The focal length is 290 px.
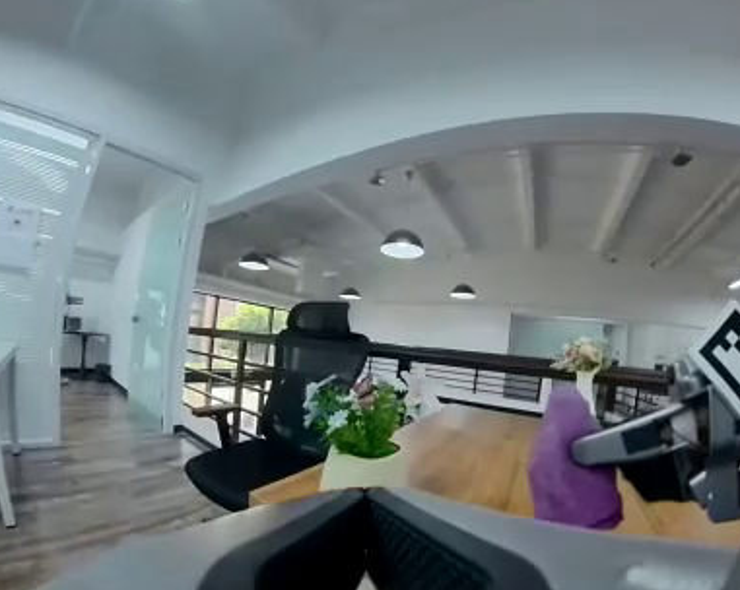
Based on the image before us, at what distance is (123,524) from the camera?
842 millimetres

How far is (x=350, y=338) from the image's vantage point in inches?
49.64

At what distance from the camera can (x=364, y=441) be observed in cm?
34.0

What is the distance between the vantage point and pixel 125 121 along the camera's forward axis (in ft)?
6.077

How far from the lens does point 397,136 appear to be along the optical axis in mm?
1632

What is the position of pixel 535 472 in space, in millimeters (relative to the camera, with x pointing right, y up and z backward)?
(161, -163, -228)

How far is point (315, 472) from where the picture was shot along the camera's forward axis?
421 mm

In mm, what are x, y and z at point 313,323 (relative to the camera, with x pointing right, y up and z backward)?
(-262, -129, -1341)

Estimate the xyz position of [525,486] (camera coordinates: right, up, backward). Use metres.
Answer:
(0.293, -0.340, -0.435)

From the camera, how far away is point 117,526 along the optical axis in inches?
32.03

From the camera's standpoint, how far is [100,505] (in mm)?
908

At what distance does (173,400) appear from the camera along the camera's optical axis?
2.179 m
